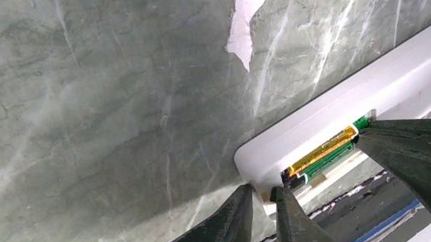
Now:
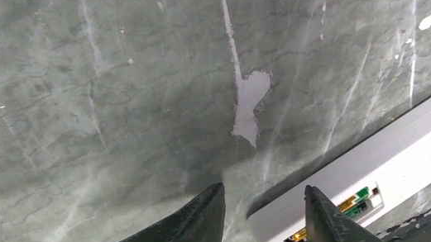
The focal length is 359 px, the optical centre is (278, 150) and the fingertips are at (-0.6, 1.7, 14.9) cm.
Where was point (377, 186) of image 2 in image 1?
[373, 115]
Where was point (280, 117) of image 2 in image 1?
[276, 35]
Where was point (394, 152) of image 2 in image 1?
[389, 80]
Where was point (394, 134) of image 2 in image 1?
[390, 63]
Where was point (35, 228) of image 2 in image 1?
out of view
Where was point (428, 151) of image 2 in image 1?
[419, 82]
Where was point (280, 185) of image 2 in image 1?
[269, 122]
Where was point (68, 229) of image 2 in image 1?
[14, 173]
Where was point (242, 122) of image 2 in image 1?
[238, 36]
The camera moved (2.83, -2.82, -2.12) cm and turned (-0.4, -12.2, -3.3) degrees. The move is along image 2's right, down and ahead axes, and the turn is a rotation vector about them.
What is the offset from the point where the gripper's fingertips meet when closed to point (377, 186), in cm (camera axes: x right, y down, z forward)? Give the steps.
In image 1: (373, 115)
Lens distortion: small
Without the rotation = (373, 115) rotated by (0.4, 12.2, 3.3) degrees = (463, 118)
Disparity in x = 463 - 377 = 86 px
Pixels from centre = 463 - 278 = 185 px
Depth = (focal length * move right - pixels from centre * move ahead) / disparity = (359 * 2.83 - 185 * (-2.12)) / 86 = (1015.97 - (-392.2)) / 86 = 1408.17 / 86 = 16.4 cm
Right of the camera = (x - centre x) * depth / focal length = (377 - 278) * 16.4 / 359 = 4.5 cm
Down from the camera = (y - centre y) * depth / focal length = (186 - 150) * 16.4 / 359 = 1.6 cm
Offset = (right, down, depth) - fingertips = (4.5, 1.6, 16.4) - (-0.6, 1.7, 14.9) = (5.1, -0.1, 1.5) cm
Between the fingers? no
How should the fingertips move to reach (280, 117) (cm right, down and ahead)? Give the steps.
In image 1: (276, 35)
Lens distortion: small
Without the rotation = (276, 35) rotated by (0.4, 12.2, 3.3) degrees = (361, 32)
Disparity in y = 32 - 117 = -85 px
Pixels from centre = 32 - 150 = -118 px
Depth = (focal length * move down - pixels from centre * move ahead) / disparity = (359 * (-2.82) - (-118) * (-2.12)) / (-85) = (-1012.38 - 250.16) / (-85) = -1262.54 / (-85) = 14.9 cm
Right of the camera = (x - centre x) * depth / focal length = (280 - 278) * 14.9 / 359 = 0.1 cm
Down from the camera = (y - centre y) * depth / focal length = (117 - 150) * 14.9 / 359 = -1.4 cm
Offset = (right, down, depth) - fingertips = (0.1, -1.4, 14.9) - (-0.6, 1.7, 14.9) = (0.7, -3.1, 0.0) cm
Between the fingers? no
